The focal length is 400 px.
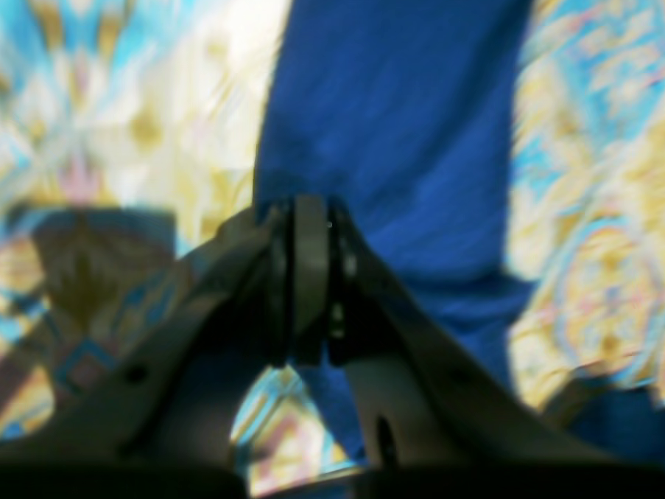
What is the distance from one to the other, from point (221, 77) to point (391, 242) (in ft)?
0.287

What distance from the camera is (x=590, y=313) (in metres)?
0.229

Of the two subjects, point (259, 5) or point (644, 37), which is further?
point (644, 37)

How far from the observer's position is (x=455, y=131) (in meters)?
0.177

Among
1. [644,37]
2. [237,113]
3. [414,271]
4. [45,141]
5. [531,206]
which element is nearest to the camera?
[45,141]

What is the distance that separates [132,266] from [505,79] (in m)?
0.180

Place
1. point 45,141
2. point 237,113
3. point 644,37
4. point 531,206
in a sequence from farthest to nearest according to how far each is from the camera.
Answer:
point 644,37 > point 531,206 > point 237,113 > point 45,141

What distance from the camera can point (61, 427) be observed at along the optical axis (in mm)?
51

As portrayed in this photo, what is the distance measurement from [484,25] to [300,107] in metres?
0.102

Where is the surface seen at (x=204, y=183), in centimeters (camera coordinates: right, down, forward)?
(-4.2, -2.1, 12.7)

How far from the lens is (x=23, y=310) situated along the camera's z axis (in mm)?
105

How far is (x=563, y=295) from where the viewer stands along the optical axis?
0.713ft

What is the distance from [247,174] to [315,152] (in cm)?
2.7

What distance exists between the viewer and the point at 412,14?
16.3cm

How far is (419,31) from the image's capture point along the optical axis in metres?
0.166

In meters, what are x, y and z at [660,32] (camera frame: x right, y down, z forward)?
(0.195, -0.130, 0.246)

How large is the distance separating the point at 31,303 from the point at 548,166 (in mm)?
224

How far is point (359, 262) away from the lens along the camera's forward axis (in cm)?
9.3

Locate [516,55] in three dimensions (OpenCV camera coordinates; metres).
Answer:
(0.087, -0.092, 0.193)

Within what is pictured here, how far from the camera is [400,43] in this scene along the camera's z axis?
0.163 metres

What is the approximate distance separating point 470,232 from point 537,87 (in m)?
0.085

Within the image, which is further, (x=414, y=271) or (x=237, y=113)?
(x=414, y=271)

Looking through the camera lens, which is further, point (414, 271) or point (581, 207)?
point (581, 207)
